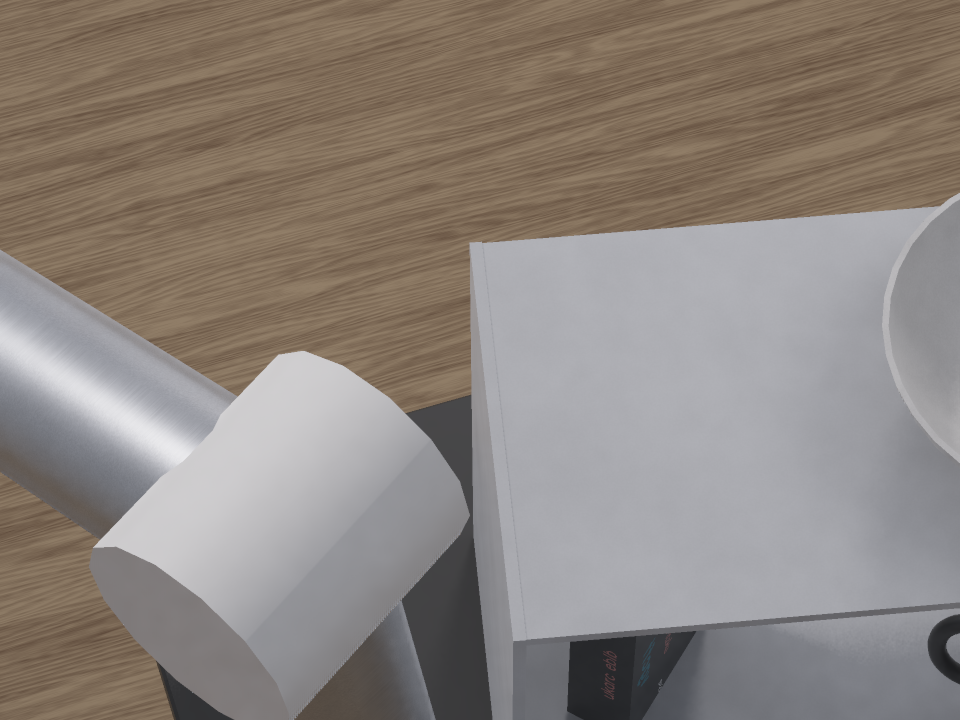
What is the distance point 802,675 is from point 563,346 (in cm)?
32.2

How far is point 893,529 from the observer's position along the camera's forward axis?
1487 mm

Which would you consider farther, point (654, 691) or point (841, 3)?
point (841, 3)

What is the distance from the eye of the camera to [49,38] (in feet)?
9.735

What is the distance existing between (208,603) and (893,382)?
1.459 feet

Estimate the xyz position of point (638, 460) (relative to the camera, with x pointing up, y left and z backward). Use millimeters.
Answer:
(-46, -73, -1506)

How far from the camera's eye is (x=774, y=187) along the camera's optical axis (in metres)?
2.879

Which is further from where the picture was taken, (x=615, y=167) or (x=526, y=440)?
(x=615, y=167)

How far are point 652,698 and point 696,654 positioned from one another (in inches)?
1.56

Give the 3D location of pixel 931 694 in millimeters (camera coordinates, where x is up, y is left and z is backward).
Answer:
(-181, -245, -1764)

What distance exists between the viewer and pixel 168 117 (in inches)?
114.99

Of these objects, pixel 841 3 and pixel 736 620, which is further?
pixel 841 3

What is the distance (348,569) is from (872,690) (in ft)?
1.981

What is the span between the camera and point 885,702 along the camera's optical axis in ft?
5.780

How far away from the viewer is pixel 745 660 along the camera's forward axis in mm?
1775

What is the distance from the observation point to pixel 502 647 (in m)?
1.572

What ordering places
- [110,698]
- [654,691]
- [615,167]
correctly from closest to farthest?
[654,691]
[110,698]
[615,167]

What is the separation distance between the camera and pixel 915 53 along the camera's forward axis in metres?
2.954

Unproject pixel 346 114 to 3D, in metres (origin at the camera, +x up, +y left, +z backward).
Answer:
(0.220, 0.120, -2.922)

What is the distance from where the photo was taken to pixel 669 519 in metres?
1.490

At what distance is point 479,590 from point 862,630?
8.33 inches

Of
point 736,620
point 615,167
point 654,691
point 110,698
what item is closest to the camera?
point 736,620

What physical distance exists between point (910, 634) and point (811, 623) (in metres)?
0.054
